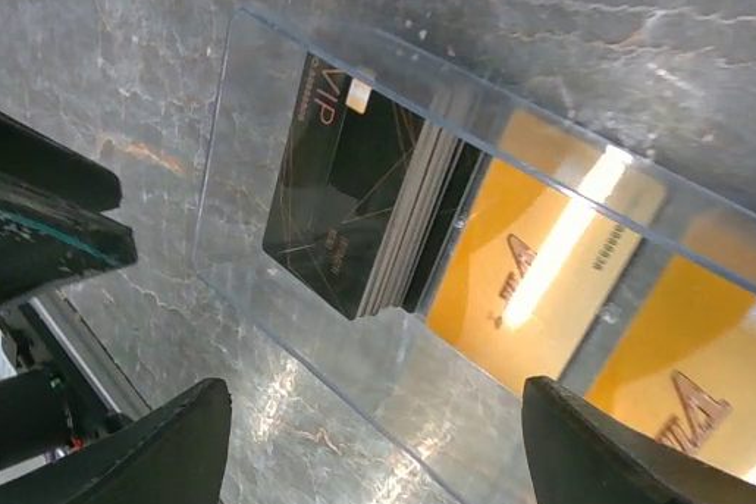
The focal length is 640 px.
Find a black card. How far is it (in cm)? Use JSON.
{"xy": [351, 141], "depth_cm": 21.1}
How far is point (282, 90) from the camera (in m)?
0.270
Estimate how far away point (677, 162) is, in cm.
17.9
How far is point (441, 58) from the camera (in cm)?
21.8
